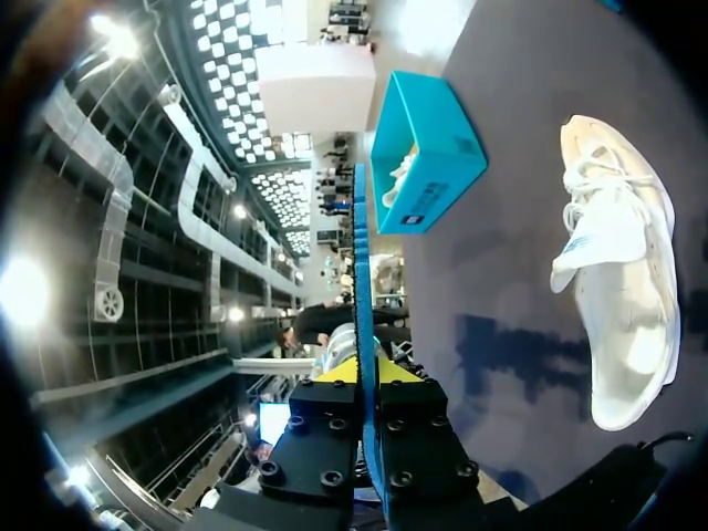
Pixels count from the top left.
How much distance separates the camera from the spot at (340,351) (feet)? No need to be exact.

1

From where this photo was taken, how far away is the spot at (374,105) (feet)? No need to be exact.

14

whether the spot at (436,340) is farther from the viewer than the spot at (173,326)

No.

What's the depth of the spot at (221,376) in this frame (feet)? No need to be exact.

18

